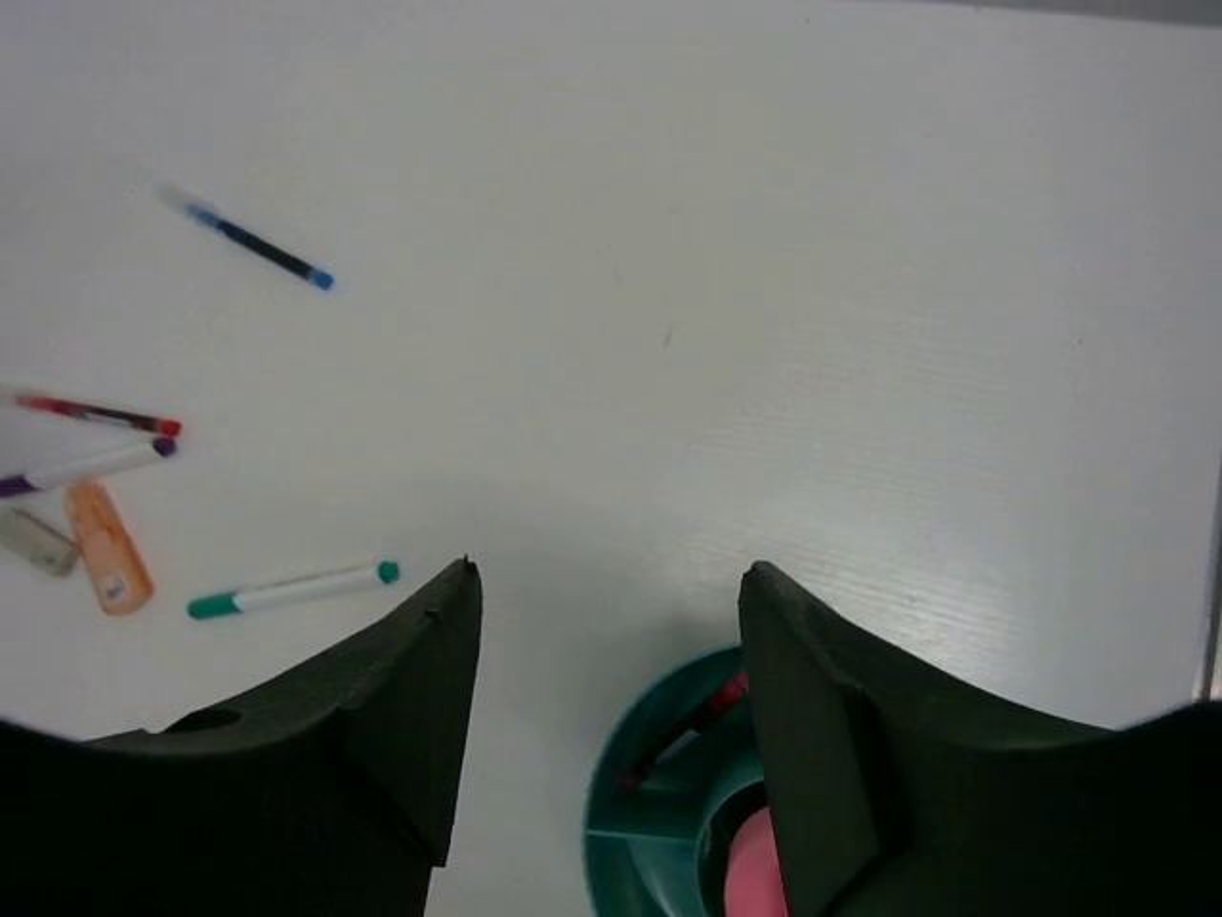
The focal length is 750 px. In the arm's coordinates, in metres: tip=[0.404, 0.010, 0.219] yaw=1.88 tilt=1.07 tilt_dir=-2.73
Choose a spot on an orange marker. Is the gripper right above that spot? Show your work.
Orange marker: at (121, 581)
Going straight down, the gripper lands at: (699, 603)
Offset right in the image ≈ -0.322 m
Offset up in the image ≈ 0.015 m
Image right, in the arm's axes = (cos(yaw), sin(yaw)) = (cos(1.88), sin(1.88)) = (-0.304, 0.953)
Image up, in the arm's axes = (-sin(yaw), cos(yaw)) = (-0.953, -0.304)
Move = offset right × image right + offset up × image up = -0.322 × (-0.304, 0.953) + 0.015 × (-0.953, -0.304) = (0.084, -0.311) m
Target = tip + move = (0.404, 0.010) + (0.084, -0.311) = (0.488, -0.301) m
Distance to move = √(0.084² + (-0.311)²) = 0.322 m
Lined up (within 0.02 m)? 0.322 ≥ 0.02, so no
